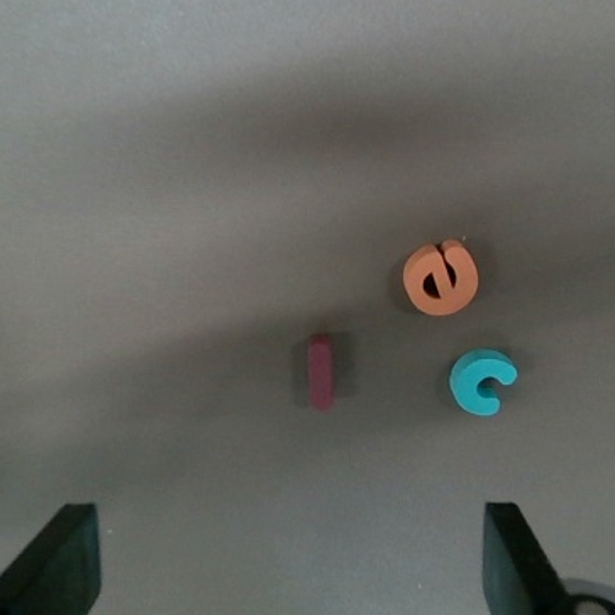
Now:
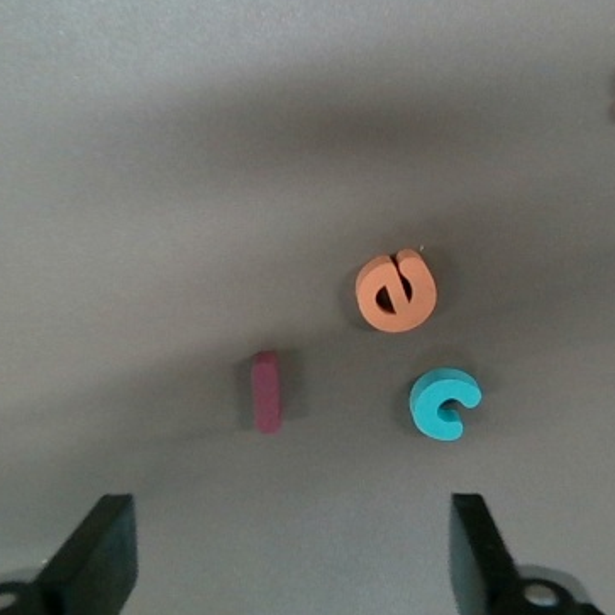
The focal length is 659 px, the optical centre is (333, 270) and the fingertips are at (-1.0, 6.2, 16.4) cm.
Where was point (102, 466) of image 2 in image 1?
[163, 440]
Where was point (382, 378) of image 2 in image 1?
[427, 358]
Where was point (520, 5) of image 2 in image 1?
[557, 17]
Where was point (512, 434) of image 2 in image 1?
[544, 410]
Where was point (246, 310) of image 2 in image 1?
[300, 295]
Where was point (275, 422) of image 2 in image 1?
[327, 400]
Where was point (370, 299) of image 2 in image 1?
[417, 285]
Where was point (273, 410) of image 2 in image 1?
[326, 388]
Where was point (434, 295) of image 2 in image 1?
[476, 282]
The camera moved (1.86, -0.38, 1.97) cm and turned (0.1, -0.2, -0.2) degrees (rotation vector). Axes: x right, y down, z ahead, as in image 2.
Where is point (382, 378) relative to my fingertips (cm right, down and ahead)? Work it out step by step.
In image 1: (427, 358)
Lens distortion: small
Without the rotation = (427, 358) rotated by (-0.1, 0.2, 0.2) degrees = (429, 360)
Shift in x = 429 - 382 = 47 px
Pixels from centre = 429 - 333 = 96 px
Depth = (focal length * move right - pixels from centre * move ahead) / shift = (659 * 1.86 - 96 * 1.97) / 47 = (1225.74 - 189.12) / 47 = 1036.62 / 47 = 22.1 cm
Right of the camera = (x - centre x) * depth / focal length = (382 - 333) * 22.1 / 659 = 1.6 cm
Down from the camera = (y - centre y) * depth / focal length = (378 - 270) * 22.1 / 659 = 3.6 cm
From the fingertips = (right, down, depth) - fingertips = (1.6, 3.6, 22.1) - (-1.0, 6.2, 16.4) = (2.6, -2.6, 5.7) cm
Between the fingers? no
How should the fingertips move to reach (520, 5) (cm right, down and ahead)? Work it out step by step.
In image 1: (557, 17)
Lens distortion: small
Without the rotation = (557, 17) rotated by (-0.1, 0.2, 0.2) degrees = (560, 19)
Shift in x = 560 - 520 = 40 px
Pixels from centre = 560 - 333 = 227 px
Depth = (focal length * move right - pixels from centre * move ahead) / shift = (659 * 1.86 - 227 * 1.97) / 40 = (1225.74 - 447.19) / 40 = 778.55 / 40 = 19.5 cm
Right of the camera = (x - centre x) * depth / focal length = (520 - 333) * 19.5 / 659 = 5.5 cm
Down from the camera = (y - centre y) * depth / focal length = (5 - 270) * 19.5 / 659 = -7.8 cm
From the fingertips = (right, down, depth) - fingertips = (5.5, -7.8, 19.5) - (-1.0, 6.2, 16.4) = (6.5, -14.0, 3.1) cm
Between the fingers? no
